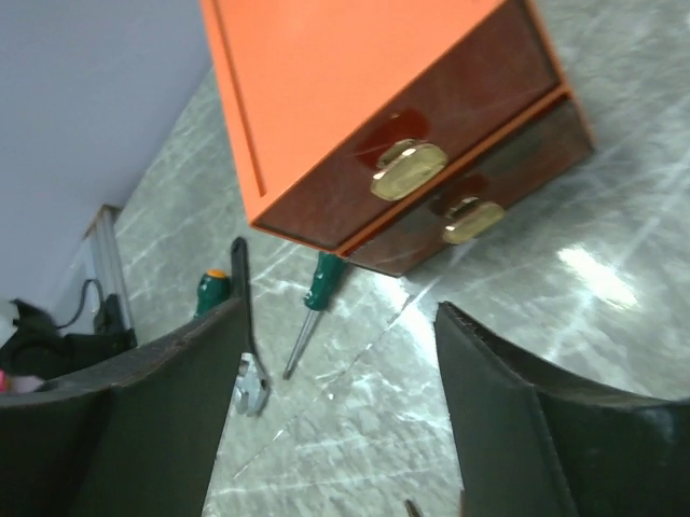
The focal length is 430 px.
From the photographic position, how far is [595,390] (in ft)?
0.236

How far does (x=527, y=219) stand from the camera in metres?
0.284

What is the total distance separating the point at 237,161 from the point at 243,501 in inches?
12.65

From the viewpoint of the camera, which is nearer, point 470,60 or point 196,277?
point 470,60

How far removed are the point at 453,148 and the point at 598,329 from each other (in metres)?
0.136

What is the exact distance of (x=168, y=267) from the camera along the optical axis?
0.576 m

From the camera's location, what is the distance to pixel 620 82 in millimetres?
266

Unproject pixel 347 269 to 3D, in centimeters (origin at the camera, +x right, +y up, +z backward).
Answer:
(-0.5, -1.2, -37.3)

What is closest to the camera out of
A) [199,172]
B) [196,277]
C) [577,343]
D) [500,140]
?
[500,140]

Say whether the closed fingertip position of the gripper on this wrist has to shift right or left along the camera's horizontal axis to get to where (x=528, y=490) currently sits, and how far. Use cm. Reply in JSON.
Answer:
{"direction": "right", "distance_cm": 3.5}

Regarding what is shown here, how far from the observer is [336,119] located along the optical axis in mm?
204

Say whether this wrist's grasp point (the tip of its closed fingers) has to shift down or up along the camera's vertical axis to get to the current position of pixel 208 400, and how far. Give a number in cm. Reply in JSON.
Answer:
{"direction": "down", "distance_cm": 2.0}

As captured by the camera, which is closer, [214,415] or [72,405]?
[72,405]

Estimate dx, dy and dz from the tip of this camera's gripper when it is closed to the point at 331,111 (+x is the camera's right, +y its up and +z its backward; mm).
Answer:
(-5, 90, -59)

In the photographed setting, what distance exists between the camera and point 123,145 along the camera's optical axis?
702 millimetres

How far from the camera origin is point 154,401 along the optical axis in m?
0.084

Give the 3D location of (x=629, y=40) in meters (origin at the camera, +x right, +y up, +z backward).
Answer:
(0.176, 0.138, -0.268)

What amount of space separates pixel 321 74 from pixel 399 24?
0.048 meters

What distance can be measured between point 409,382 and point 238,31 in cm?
27.5

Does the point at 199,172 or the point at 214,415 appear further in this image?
the point at 199,172

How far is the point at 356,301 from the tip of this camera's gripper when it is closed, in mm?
212

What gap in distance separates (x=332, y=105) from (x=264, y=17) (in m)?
0.109

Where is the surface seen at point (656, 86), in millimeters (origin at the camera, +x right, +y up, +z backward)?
(182, 102, -253)

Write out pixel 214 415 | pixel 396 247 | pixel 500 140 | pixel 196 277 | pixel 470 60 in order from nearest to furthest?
pixel 214 415, pixel 470 60, pixel 500 140, pixel 396 247, pixel 196 277

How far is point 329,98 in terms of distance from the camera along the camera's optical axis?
212 millimetres

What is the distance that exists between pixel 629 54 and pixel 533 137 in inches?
4.23

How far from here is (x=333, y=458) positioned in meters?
0.339
